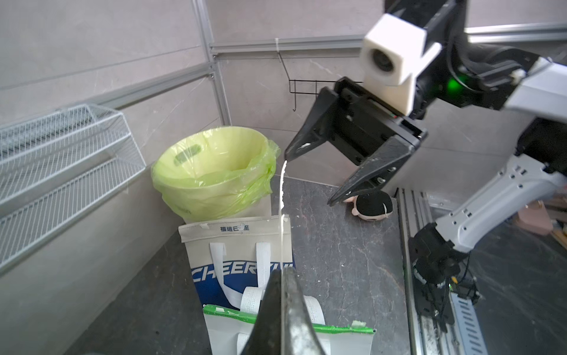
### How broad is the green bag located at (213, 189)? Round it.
~11 inches.

